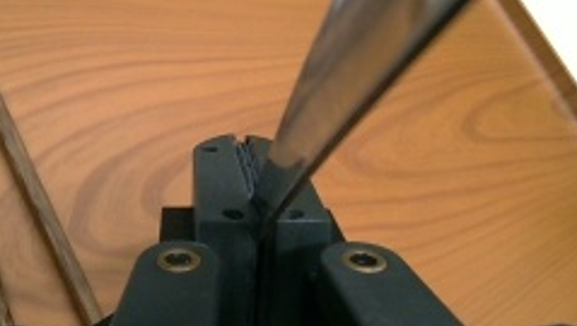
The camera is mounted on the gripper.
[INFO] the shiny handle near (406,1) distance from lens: 0.056 m
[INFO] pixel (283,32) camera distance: 0.246 m
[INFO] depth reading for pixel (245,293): 0.084 m
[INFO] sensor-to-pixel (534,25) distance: 0.369 m
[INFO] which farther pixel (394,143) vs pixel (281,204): pixel (394,143)
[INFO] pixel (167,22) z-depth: 0.214 m
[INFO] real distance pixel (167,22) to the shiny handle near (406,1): 0.175 m
